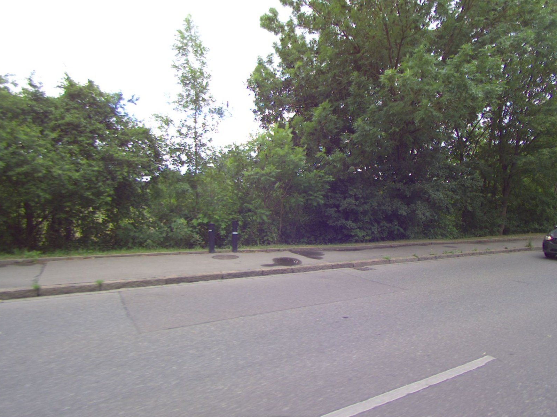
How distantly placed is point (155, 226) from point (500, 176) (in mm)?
21293

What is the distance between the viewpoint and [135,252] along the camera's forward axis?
8775mm

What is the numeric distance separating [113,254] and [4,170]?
306cm

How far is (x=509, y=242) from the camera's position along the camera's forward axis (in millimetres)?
14366

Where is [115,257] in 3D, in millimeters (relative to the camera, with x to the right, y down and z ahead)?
(-3791, 1096, 8007)

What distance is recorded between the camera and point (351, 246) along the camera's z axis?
40.1ft

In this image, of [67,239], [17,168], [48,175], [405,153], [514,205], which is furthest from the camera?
[514,205]

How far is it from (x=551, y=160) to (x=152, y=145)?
2136 cm

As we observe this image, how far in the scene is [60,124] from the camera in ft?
29.5

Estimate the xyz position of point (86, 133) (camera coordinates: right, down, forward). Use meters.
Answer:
(-5.08, -1.91, 9.14)

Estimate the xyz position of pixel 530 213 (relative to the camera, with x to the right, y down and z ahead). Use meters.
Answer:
(17.90, 0.35, 24.19)

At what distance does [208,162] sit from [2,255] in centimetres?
701

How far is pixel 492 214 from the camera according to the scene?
71.5 ft

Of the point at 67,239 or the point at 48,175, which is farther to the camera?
the point at 67,239

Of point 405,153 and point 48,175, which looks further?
point 405,153

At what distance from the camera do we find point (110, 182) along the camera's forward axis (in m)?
9.16

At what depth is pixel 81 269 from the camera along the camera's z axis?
6.77 metres

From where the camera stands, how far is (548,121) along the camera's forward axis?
17705 millimetres

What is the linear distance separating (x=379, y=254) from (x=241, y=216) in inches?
186

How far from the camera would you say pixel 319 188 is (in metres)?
13.8

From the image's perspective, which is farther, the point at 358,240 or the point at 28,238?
the point at 358,240

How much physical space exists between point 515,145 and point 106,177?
23.5 metres

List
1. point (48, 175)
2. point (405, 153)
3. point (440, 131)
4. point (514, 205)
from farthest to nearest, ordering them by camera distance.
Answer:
point (514, 205)
point (405, 153)
point (440, 131)
point (48, 175)
